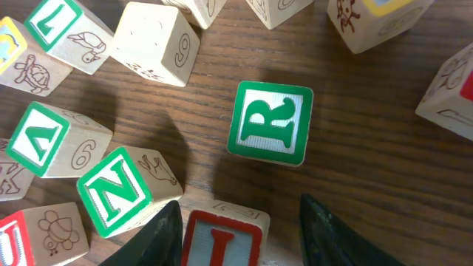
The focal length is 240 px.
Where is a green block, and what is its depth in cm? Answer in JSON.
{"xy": [268, 137], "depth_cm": 9.2}
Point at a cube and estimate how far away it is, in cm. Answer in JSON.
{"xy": [127, 188], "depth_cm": 10.1}
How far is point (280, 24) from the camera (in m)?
0.13
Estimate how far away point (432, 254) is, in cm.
9.8
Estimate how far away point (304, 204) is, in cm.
8.9
